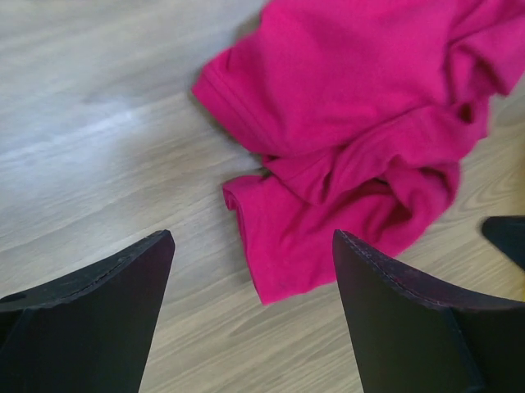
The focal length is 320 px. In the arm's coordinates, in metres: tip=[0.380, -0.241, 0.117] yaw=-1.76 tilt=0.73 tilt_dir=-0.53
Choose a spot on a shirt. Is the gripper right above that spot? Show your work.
Shirt: pixel (361, 123)
Spot straight below the gripper: (219, 196)
Error right in the picture ≈ 0.087 m
Error up in the picture ≈ 0.052 m
Picture right, in the arm's axes = (cos(yaw), sin(yaw)) = (cos(-1.76), sin(-1.76)) = (-0.188, -0.982)
Picture up, in the arm's axes = (-sin(yaw), cos(yaw)) = (0.982, -0.188)
Move = error right * picture right + error up * picture up = 0.087 * (-0.188, -0.982) + 0.052 * (0.982, -0.188) = (0.035, -0.095) m
Target = tip + move = (0.380, -0.241) + (0.035, -0.095) = (0.415, -0.336) m
Distance to move = sqrt(0.035^2 + (-0.095)^2) = 0.101 m
Lined up (within 0.02 m)? 0.101 >= 0.02, so no
